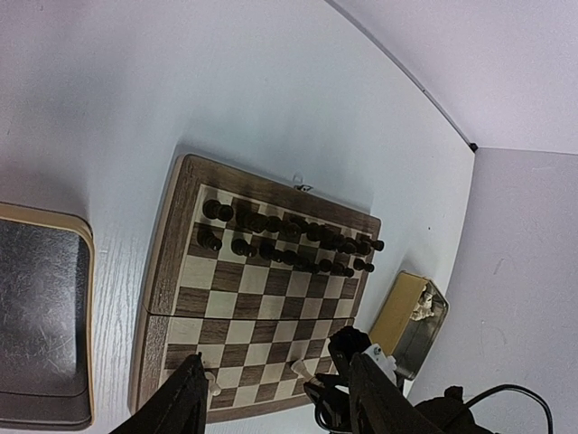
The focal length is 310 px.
Q1. Ranking the surface at (x=36, y=347) and the surface at (x=241, y=343) by distance from the camera, which comes out farther?
A1. the surface at (x=241, y=343)

Q2. Give me the range from the camera to the surface at (x=348, y=343). In m, please.
A2. 0.251 m

Q3. What distance is the surface at (x=192, y=89) from the camera at in m?
A3. 0.265 m

Q4. The surface at (x=201, y=303) is less than 0.6 m from camera, true?
A4. yes

